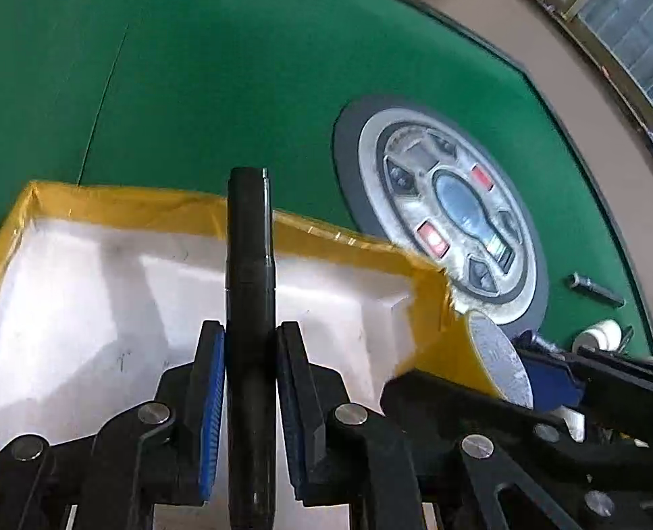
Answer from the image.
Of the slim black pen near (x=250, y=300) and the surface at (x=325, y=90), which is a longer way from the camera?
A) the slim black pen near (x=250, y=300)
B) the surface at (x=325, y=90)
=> B
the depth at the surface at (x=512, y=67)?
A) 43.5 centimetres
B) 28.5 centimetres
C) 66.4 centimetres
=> C
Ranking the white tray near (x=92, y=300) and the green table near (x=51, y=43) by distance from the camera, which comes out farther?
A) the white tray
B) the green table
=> B
